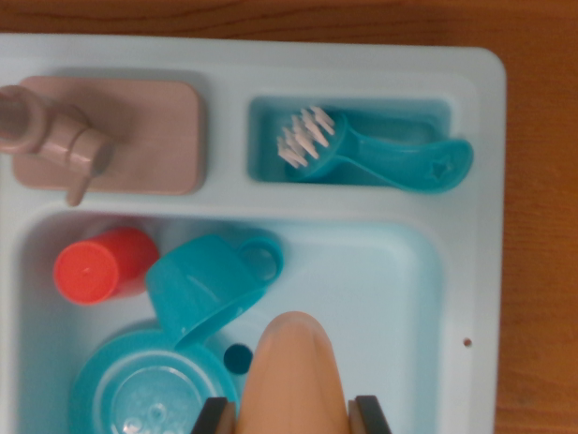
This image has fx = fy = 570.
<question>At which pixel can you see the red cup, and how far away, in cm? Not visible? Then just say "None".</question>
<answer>(98, 266), 28 centimeters</answer>
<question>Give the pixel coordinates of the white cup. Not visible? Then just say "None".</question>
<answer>None</answer>
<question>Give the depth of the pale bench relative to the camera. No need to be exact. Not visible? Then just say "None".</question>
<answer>None</answer>
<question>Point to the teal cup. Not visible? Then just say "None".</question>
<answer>(211, 282)</answer>
